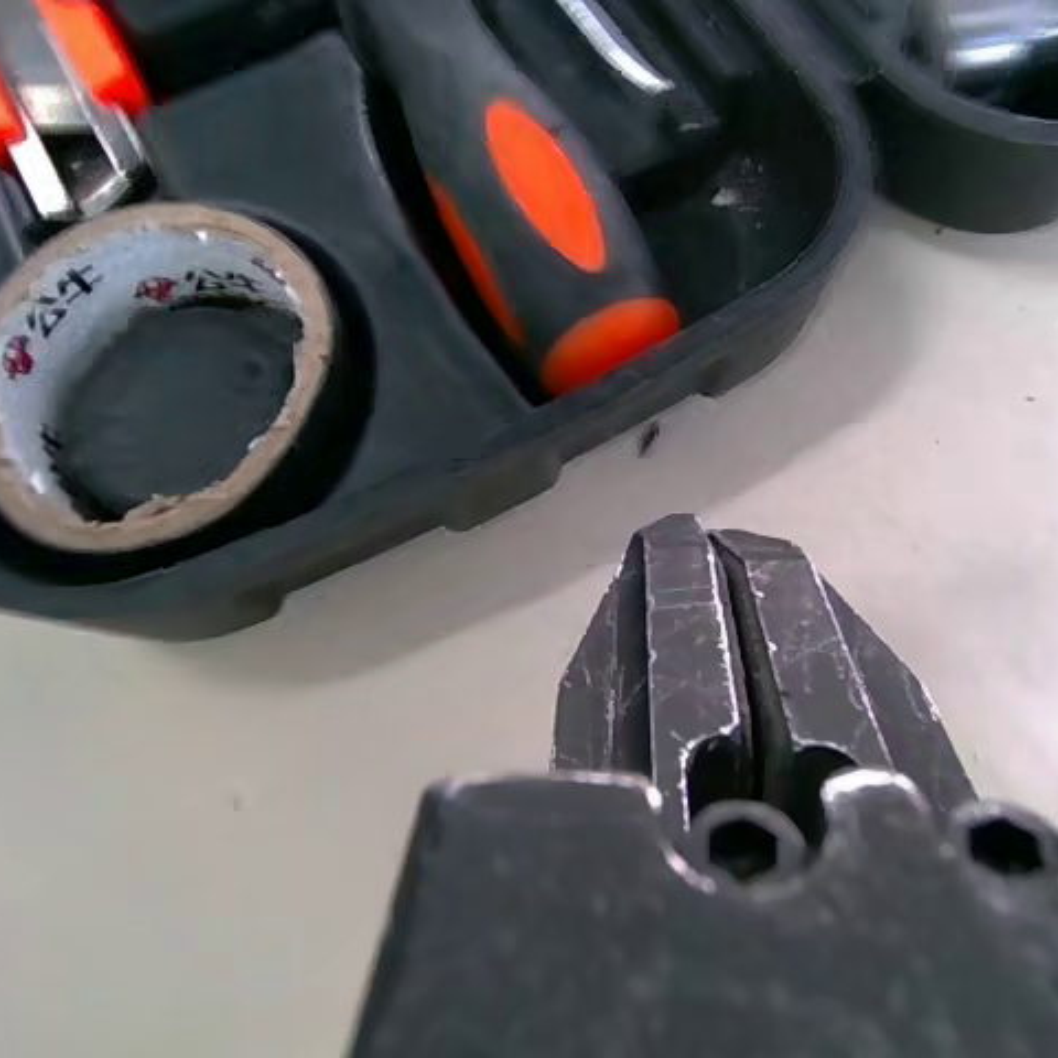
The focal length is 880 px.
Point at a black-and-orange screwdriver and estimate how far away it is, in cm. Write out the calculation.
Position in the image: (541, 225)
Edge pixels: (439, 207), (579, 133)
Size in the image = √((579 − 439)² + (207 − 133)²) = 158 px
True size ≈ 2.4 cm
Depth = focal length × true size / size in the image = 880 × 2.4 / 158 = 13.4 cm
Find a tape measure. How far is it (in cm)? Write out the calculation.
Position in the image: (144, 258)
Edge pixels: (2, 515), (281, 236)
Size in the image = √((281 − 2)² + (515 − 236)²) = 395 px
True size ≈ 5.2 cm
Depth = focal length × true size / size in the image = 880 × 5.2 / 395 = 11.6 cm
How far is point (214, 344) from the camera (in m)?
0.127
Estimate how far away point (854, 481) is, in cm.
13.9
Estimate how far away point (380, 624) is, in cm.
13.1
